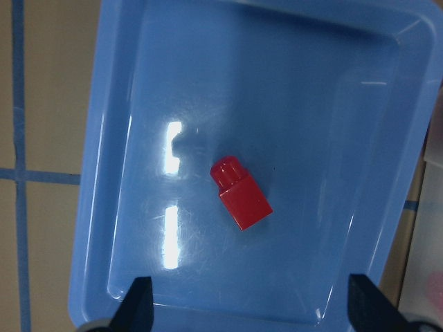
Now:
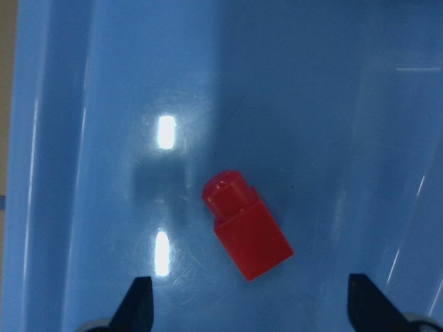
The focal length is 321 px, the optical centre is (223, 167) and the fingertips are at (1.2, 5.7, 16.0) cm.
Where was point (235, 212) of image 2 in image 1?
[232, 184]
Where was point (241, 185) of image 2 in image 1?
[237, 165]
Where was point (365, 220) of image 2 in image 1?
[328, 193]
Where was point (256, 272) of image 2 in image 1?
[247, 223]
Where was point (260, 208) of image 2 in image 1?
[249, 180]
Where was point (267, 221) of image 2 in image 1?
[254, 189]
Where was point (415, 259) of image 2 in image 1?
[364, 220]
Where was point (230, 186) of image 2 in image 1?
[229, 166]
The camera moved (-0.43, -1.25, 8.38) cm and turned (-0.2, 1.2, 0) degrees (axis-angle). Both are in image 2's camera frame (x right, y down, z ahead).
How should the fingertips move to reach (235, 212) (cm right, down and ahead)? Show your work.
Match in image 1: (232, 184)
Lens distortion: small
Corrected for the turn = (232, 184) rotated by (0.2, -1.2, 0) degrees = (225, 183)
Parallax in y = 183 - 212 = -29 px
Pixels from centre = 183 - 167 = 16 px
Depth = (focal length × move down - pixels from centre × move ahead) / parallax = (321 × (-1.25) - 16 × 8.38) / (-29) = (-401.25 - 134.08) / (-29) = -535.33 / (-29) = 18.5 cm
Right of the camera = (x - centre x) × depth / focal length = (235 - 223) × 18.5 / 321 = 0.7 cm
Down from the camera = (y - centre y) × depth / focal length = (212 - 167) × 18.5 / 321 = 2.6 cm
Offset = (right, down, depth) - fingertips = (0.7, 2.6, 18.5) - (1.2, 5.7, 16.0) = (-0.5, -3.1, 2.5) cm
If I closed now, would that point be between the fingertips? no
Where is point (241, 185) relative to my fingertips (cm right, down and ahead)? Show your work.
Match in image 1: (237, 165)
Lens distortion: small
Corrected for the turn = (237, 165) rotated by (0.2, -1.2, 0) degrees = (230, 164)
Parallax in y = 164 - 185 = -21 px
Pixels from centre = 164 - 167 = -3 px
Depth = (focal length × move down - pixels from centre × move ahead) / parallax = (321 × (-1.25) - (-3) × 8.38) / (-21) = (-401.25 - (-25.14)) / (-21) = -376.11 / (-21) = 17.9 cm
Right of the camera = (x - centre x) × depth / focal length = (241 - 223) × 17.9 / 321 = 1.0 cm
Down from the camera = (y - centre y) × depth / focal length = (185 - 167) × 17.9 / 321 = 1.0 cm
Offset = (right, down, depth) - fingertips = (1.0, 1.0, 17.9) - (1.2, 5.7, 16.0) = (-0.2, -4.7, 1.9) cm
If I closed now, would that point be between the fingertips? no
